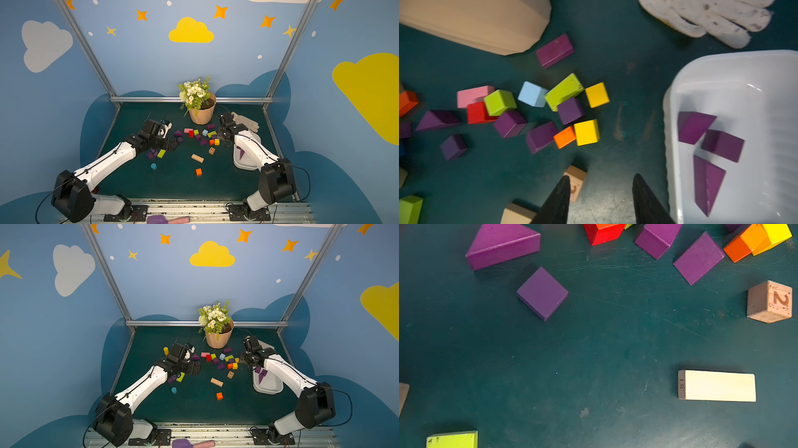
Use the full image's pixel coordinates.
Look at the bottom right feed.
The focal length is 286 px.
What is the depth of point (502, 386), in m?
0.225
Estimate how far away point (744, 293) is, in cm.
30.6
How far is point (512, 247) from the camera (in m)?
0.225
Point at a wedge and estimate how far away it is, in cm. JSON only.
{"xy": [500, 241], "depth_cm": 21.6}
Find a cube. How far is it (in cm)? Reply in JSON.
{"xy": [541, 293], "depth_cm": 23.1}
